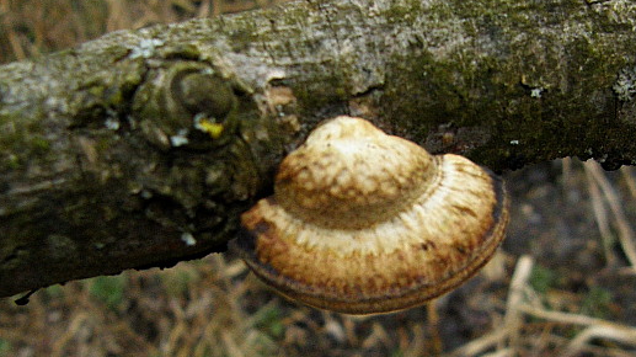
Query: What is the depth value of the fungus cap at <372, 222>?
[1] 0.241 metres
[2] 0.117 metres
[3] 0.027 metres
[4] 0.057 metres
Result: [1]
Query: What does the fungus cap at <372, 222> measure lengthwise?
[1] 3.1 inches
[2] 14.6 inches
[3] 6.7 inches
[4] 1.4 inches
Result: [1]
